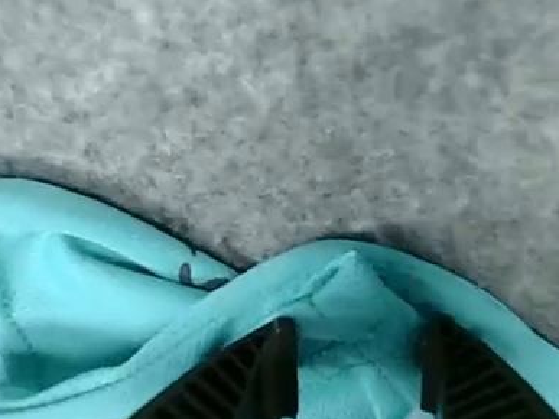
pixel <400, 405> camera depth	13.5 cm
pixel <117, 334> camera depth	13.8 cm
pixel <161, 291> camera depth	13.4 cm
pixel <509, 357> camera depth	12.6 cm
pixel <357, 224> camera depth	12.7 cm
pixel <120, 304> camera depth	13.5 cm
